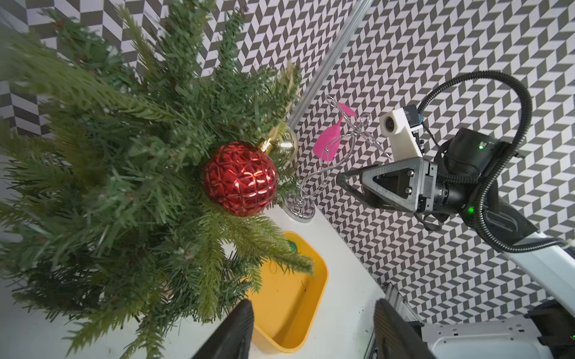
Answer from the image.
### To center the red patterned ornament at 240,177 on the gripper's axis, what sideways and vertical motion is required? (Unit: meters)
left 0.042; up 0.033

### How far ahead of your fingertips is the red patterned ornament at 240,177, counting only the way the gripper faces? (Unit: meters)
0.064

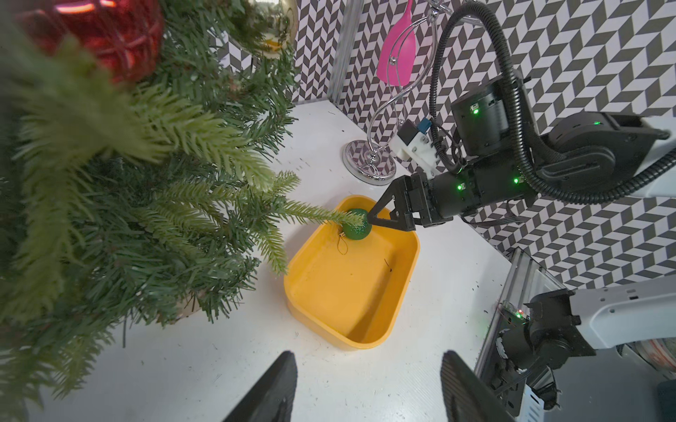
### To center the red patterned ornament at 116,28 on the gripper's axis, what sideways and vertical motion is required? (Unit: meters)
left 0.070; up 0.104

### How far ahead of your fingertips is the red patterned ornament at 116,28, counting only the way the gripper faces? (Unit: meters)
0.023

